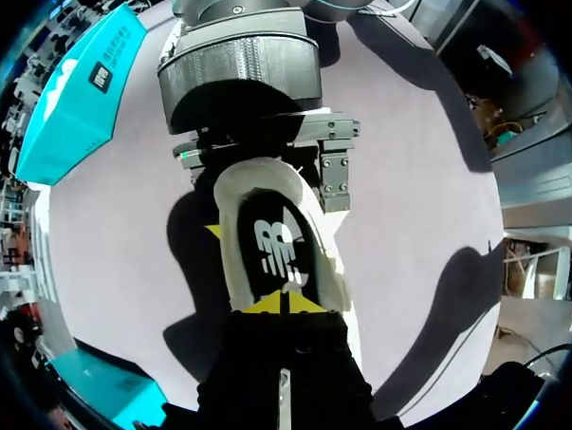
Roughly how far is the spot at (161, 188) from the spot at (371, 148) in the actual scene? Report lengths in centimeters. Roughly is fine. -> 26 cm
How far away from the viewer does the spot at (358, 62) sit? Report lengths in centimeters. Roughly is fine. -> 22 cm
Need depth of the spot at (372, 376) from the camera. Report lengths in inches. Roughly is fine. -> 7 in
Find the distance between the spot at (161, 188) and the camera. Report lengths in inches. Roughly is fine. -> 9 in
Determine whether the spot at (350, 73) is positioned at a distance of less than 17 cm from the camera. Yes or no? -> No
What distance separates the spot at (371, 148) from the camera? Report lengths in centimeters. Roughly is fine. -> 21 cm
